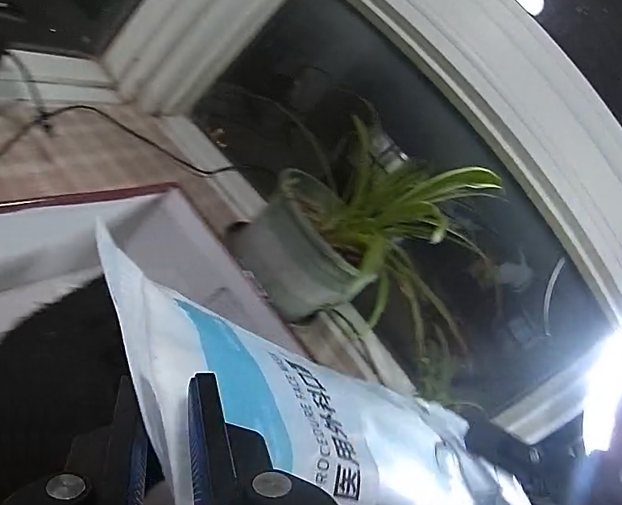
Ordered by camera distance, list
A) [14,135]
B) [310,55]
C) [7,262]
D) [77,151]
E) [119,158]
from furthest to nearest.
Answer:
[310,55] > [119,158] > [77,151] > [14,135] > [7,262]

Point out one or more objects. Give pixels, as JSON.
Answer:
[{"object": "black glove", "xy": [50, 395]}]

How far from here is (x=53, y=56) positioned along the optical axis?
1.702ft

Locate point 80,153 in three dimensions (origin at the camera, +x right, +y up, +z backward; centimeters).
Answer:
(-24.0, 10.9, -48.0)

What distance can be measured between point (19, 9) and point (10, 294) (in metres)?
0.237

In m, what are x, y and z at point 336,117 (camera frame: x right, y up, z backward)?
(0.039, 0.178, -0.649)

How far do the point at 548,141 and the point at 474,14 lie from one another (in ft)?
0.542

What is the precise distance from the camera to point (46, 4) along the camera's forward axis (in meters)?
0.444

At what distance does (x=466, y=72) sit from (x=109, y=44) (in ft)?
1.519

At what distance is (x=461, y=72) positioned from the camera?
53.9cm

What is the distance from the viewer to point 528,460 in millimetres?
216

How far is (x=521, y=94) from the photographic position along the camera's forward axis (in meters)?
0.526

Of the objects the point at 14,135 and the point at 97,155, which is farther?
the point at 97,155

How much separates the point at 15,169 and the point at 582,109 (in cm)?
61.4

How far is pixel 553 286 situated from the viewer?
2.000 ft

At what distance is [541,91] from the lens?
0.520 meters

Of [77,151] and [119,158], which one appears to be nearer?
[77,151]

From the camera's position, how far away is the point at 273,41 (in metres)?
0.648
